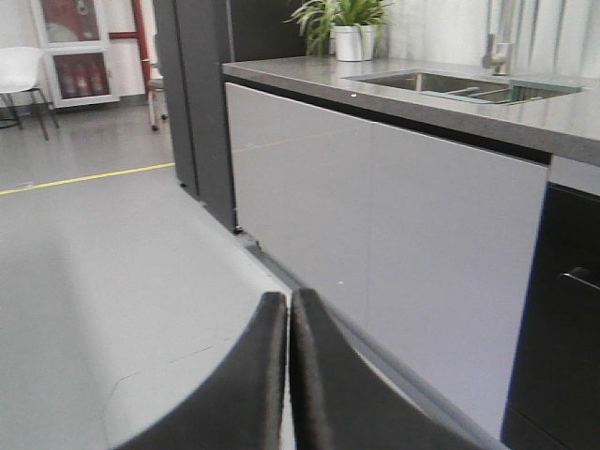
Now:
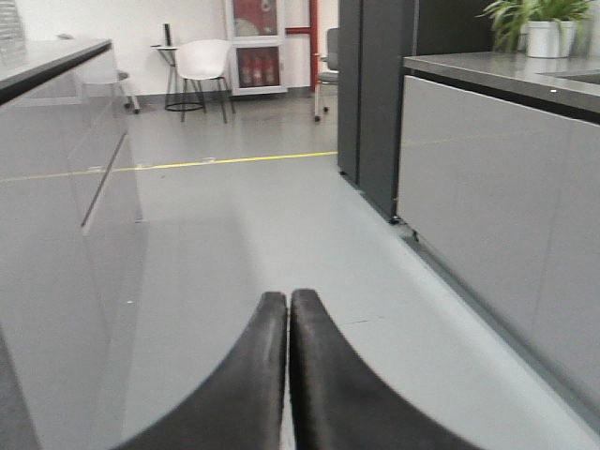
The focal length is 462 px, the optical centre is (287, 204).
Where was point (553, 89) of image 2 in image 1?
[353, 94]
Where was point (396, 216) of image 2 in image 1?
[238, 225]
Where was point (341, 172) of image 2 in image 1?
[182, 185]
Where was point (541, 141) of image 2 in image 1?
[349, 144]
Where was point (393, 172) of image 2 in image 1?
[229, 182]
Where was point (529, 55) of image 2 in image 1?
[338, 59]
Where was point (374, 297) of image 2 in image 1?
[219, 317]
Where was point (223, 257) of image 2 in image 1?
[43, 301]
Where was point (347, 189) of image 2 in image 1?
[189, 202]
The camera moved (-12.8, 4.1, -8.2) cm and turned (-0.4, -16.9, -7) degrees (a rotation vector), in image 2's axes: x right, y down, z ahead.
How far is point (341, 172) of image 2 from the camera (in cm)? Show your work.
In image 1: (182, 185)
Lens distortion: small
Without the rotation = (182, 185) rotated by (0.4, 16.9, 7) degrees = (323, 178)
Parallax in x = 323 - 341 = -18 px
Pixels from centre = 323 - 287 = 36 px
Depth = (focal length * move right - pixels from centre * move ahead) / parallax = (462 * (-12.8) - 36 * (-8.2)) / (-18) = (-5913.6 - (-295.2)) / (-18) = -5618.4 / (-18) = 312.1 cm
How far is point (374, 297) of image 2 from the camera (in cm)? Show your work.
In image 1: (219, 317)
Lens distortion: small
Without the rotation = (219, 317) rotated by (0.4, 16.9, 7) degrees = (343, 312)
Parallax in x = 343 - 374 = -31 px
Pixels from centre = 343 - 287 = 56 px
Depth = (focal length * move right - pixels from centre * move ahead) / parallax = (462 * (-12.8) - 56 * (-8.2)) / (-31) = (-5913.6 - (-459.2)) / (-31) = -5454.4 / (-31) = 175.9 cm
